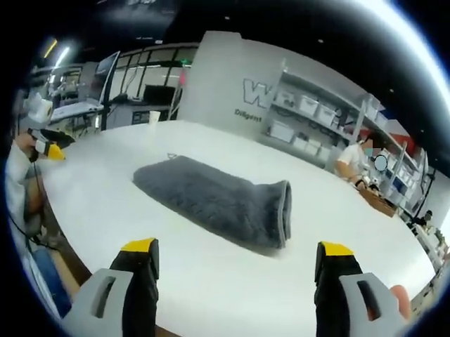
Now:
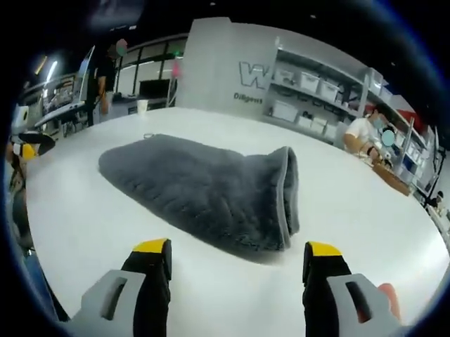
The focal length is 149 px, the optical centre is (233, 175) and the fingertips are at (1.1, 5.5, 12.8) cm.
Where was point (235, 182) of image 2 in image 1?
[250, 205]
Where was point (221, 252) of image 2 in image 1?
[240, 248]
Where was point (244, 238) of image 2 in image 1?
[258, 241]
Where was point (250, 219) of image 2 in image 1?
[261, 229]
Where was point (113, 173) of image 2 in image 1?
[148, 186]
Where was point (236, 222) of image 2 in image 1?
[253, 231]
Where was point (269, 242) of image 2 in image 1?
[273, 243]
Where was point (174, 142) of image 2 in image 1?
[197, 166]
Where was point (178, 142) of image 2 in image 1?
[200, 167]
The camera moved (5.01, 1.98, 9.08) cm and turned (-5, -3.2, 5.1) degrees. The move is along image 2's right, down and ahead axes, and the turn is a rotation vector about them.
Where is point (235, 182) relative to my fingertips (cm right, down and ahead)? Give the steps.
In image 1: (250, 205)
Lens distortion: small
Without the rotation = (250, 205) rotated by (5, 3.2, -5.1) degrees = (260, 190)
Parallax in x = 260 - 235 = 25 px
Pixels from centre = 260 - 233 = 27 px
Depth = (focal length * move right - pixels from centre * move ahead) / parallax = (149 * 5.01 - 27 * 9.08) / 25 = (746.49 - 245.16) / 25 = 501.33 / 25 = 20.1 cm
Right of the camera = (x - centre x) * depth / focal length = (235 - 233) * 20.1 / 149 = 0.3 cm
Down from the camera = (y - centre y) * depth / focal length = (182 - 175) * 20.1 / 149 = 0.9 cm
Offset = (right, down, depth) - fingertips = (0.3, 0.9, 20.1) - (1.1, 5.5, 12.8) = (-0.8, -4.6, 7.3) cm
Between the fingers? no
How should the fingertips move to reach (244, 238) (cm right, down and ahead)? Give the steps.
In image 1: (258, 241)
Lens distortion: too large to triangulate
Depth by eye ≈ 13.5 cm
Right of the camera ≈ 1.0 cm
Down from the camera ≈ 6.1 cm
Offset = (right, down, depth) - fingertips = (1.0, 6.1, 13.5) - (1.1, 5.5, 12.8) = (-0.1, 0.6, 0.7) cm
Between the fingers? maybe
